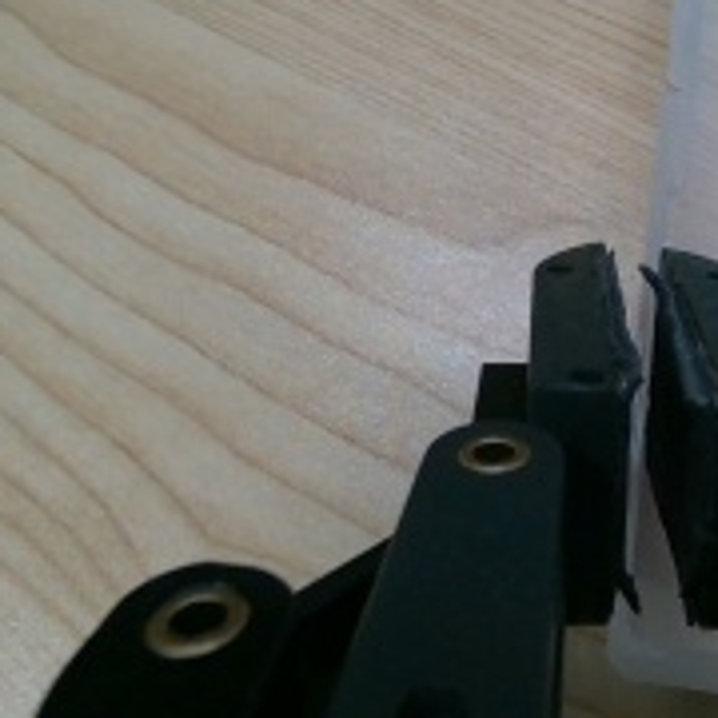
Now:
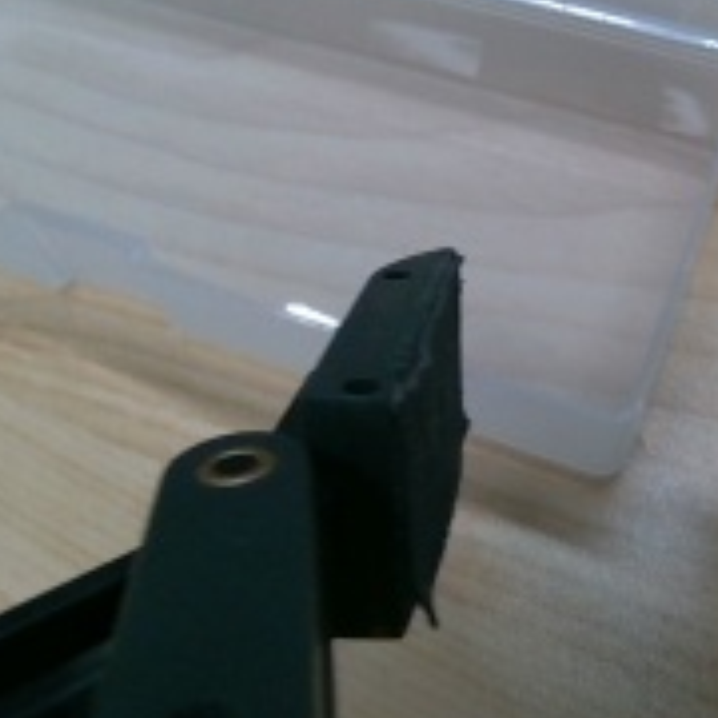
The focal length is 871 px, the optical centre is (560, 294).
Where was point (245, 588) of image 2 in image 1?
on the gripper
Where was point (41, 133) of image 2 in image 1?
[262, 339]
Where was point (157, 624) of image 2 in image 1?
on the gripper
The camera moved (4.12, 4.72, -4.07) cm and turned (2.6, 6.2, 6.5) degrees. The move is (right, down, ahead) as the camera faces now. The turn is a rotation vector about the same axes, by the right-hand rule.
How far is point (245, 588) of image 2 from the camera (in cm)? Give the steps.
Same point in image 1: it moves with the camera, so can't triangulate
Depth ~ 5.4 cm
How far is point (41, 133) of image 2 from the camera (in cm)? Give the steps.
Same point in image 1: (262, 339)
Lens distortion: small
Without the rotation = (262, 339) rotated by (-2.6, -6.2, -6.5) degrees = (161, 422)
Disparity in y = 422 - 133 = 289 px
Pixels from centre = 422 - 294 = 128 px
Depth = (focal length * move down - pixels from centre * move ahead) / disparity = (871 * 4.72 - 128 * (-4.07)) / 289 = (4111.12 - (-520.96)) / 289 = 4632.08 / 289 = 16.0 cm
